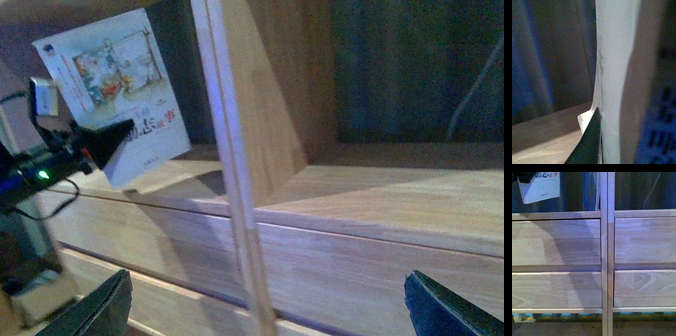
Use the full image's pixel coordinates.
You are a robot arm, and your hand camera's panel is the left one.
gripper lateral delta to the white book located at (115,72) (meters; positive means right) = -0.17
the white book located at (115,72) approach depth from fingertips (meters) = 0.38
